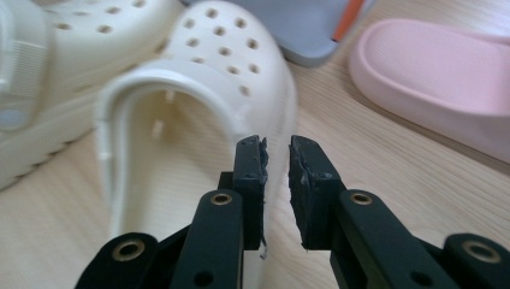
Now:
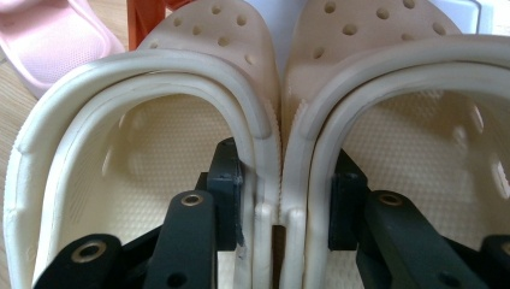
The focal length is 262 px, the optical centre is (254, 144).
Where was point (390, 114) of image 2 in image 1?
out of view
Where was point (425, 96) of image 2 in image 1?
out of view
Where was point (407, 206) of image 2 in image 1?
on the gripper
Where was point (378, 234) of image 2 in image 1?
on the gripper
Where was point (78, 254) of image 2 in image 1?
on the gripper
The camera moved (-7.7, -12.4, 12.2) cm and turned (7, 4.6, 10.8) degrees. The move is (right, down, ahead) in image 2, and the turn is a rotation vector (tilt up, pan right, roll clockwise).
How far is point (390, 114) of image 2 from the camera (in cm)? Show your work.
Match in image 1: out of view, so can't triangulate
Depth ~ 14.6 cm
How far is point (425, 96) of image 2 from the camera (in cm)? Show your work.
Match in image 1: out of view, so can't triangulate
Depth ~ 14.2 cm
